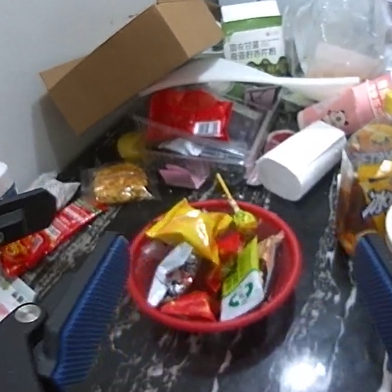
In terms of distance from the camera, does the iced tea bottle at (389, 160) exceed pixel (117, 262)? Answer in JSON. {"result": true}
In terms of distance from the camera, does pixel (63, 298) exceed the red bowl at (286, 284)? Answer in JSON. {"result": false}
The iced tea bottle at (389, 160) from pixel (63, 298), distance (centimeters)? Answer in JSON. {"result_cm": 32.3}
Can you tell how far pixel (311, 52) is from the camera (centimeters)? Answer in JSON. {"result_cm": 65.2}
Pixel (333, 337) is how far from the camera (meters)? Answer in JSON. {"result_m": 0.342}
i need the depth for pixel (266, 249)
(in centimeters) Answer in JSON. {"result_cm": 38.3}
